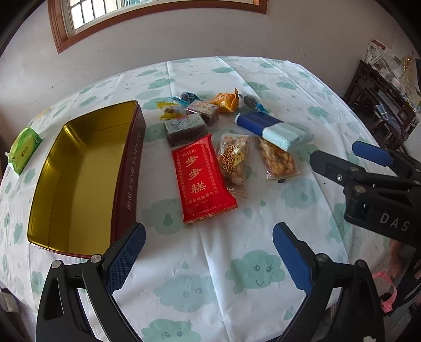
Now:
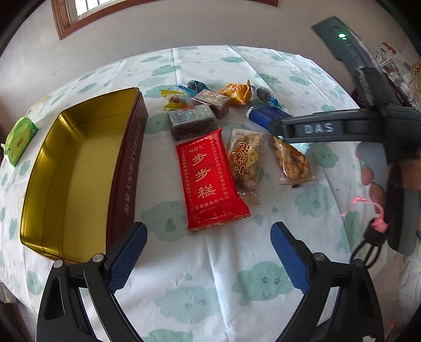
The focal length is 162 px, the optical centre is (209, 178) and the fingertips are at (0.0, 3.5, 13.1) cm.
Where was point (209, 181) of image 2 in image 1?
[200, 179]
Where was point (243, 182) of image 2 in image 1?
[231, 179]
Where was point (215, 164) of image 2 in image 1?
[206, 163]
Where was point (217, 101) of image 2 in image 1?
[208, 110]
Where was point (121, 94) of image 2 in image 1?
[121, 107]
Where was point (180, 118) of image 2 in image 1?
[174, 126]
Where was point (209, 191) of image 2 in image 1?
[200, 187]
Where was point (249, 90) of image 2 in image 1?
[236, 98]
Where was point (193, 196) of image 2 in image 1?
[187, 192]
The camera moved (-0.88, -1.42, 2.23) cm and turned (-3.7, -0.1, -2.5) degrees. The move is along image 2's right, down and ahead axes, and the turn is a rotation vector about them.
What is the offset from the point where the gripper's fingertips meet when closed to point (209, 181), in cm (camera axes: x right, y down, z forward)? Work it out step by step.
Match in image 1: (200, 179)
Lens distortion: small
With the camera's turn undone = (200, 179) rotated by (3.7, 0.1, 2.5) degrees = (200, 168)
Shift in y = 168 - 181 = -13 px
Pixels from centre = 168 - 178 = -10 px
Depth = (focal length * move down - pixels from centre * move ahead) / shift = (162 * (-1.42) - (-10) * 2.23) / (-13) = (-230.04 - (-22.3)) / (-13) = -207.74 / (-13) = 16.0 cm
Right of the camera = (x - centre x) * depth / focal length = (209 - 209) * 16.0 / 162 = 0.0 cm
Down from the camera = (y - centre y) * depth / focal length = (181 - 178) * 16.0 / 162 = 0.3 cm
From the fingertips = (right, down, depth) - fingertips = (0.0, 0.3, 16.0) - (0.0, 3.5, 13.1) = (0.0, -3.2, 2.9) cm
Would the fingertips close on that exact spot? no
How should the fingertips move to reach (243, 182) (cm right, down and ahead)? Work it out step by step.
Match in image 1: (231, 179)
Lens distortion: small
With the camera's turn undone = (231, 179) rotated by (3.7, 0.1, 2.5) degrees = (231, 169)
Shift in y = 169 - 182 = -13 px
Pixels from centre = 169 - 178 = -9 px
Depth = (focal length * move down - pixels from centre * move ahead) / shift = (162 * (-1.42) - (-9) * 2.23) / (-13) = (-230.04 - (-20.07)) / (-13) = -209.97 / (-13) = 16.2 cm
Right of the camera = (x - centre x) * depth / focal length = (243 - 209) * 16.2 / 162 = 3.4 cm
Down from the camera = (y - centre y) * depth / focal length = (182 - 178) * 16.2 / 162 = 0.4 cm
From the fingertips = (right, down, depth) - fingertips = (3.4, 0.4, 16.2) - (0.0, 3.5, 13.1) = (3.4, -3.1, 3.1) cm
Would the fingertips close on that exact spot? no
